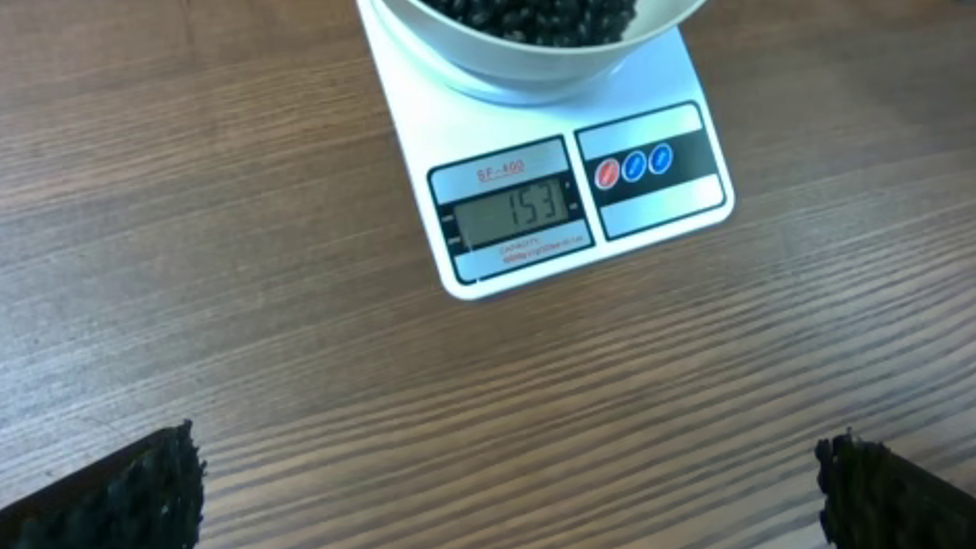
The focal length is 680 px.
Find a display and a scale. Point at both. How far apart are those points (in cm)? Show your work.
Display: at (496, 218), depth ~ 31.0 cm
Scale: at (564, 181), depth ~ 31.8 cm
Gap across the image ~ 3.6 cm
Depth gap = 31.8 - 31.0 = 0.8 cm
Straight-line distance = sqrt(gap across the image**2 + depth gap**2) = sqrt(3.6**2 + 0.8**2) = 3.7 cm
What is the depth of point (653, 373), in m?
0.328
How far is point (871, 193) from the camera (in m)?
0.372
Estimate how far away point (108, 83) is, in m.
0.309
